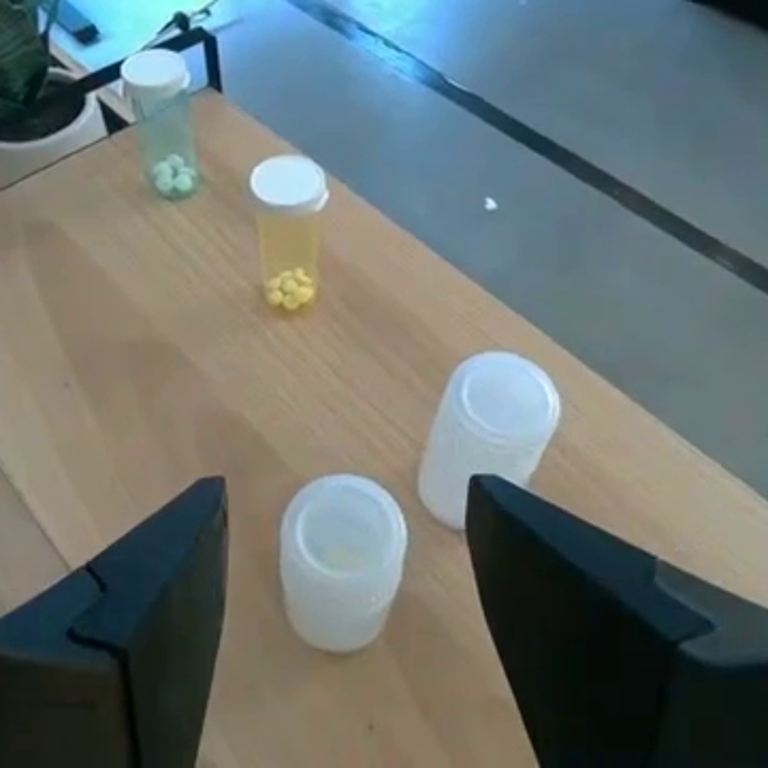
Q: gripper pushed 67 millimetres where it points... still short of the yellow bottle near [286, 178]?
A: yes
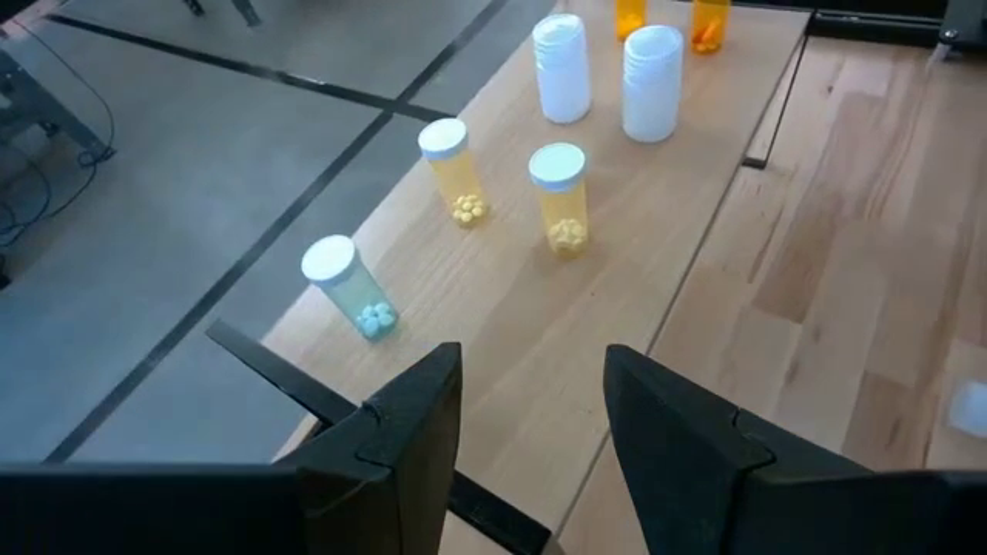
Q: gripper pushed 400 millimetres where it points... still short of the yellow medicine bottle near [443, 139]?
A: no
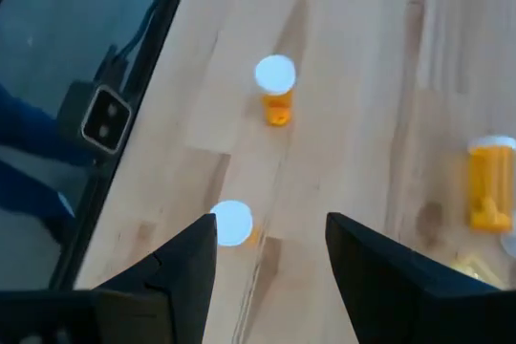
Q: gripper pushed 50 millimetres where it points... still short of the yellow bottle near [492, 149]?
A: yes
